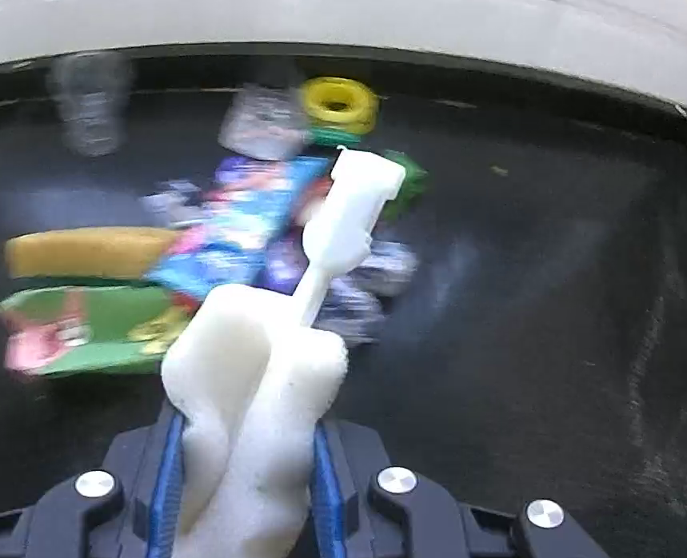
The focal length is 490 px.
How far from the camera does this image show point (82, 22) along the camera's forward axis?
338mm

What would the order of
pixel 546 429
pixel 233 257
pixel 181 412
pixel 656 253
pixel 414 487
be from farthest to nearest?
pixel 656 253 → pixel 546 429 → pixel 233 257 → pixel 181 412 → pixel 414 487

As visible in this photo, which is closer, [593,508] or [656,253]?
[593,508]

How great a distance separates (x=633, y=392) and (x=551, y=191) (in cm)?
16.9

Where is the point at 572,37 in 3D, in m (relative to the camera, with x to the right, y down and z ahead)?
(0.209, -0.203, 0.358)

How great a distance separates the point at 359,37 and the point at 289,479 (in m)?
0.364

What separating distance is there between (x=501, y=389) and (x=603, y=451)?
0.289 feet

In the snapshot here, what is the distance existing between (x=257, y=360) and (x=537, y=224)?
29.7 cm

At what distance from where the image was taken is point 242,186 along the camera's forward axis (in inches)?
11.63

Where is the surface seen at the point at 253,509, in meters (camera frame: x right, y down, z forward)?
(-0.019, 0.055, 0.106)

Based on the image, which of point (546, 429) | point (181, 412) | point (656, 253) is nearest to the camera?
point (181, 412)

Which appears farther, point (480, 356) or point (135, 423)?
point (480, 356)

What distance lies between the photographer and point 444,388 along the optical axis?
291 millimetres

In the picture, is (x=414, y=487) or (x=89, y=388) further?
(x=89, y=388)

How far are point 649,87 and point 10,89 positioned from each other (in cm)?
63.1

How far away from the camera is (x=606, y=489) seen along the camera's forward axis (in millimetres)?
266

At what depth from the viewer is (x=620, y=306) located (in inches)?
12.95

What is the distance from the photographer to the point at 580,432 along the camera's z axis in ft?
0.928

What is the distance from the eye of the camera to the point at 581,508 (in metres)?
0.260

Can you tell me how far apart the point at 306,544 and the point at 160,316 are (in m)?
0.150

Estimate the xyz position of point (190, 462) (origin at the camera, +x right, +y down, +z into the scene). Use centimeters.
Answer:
(-3.5, 4.4, 10.7)

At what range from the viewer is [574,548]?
0.064 m

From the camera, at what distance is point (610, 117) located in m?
0.410
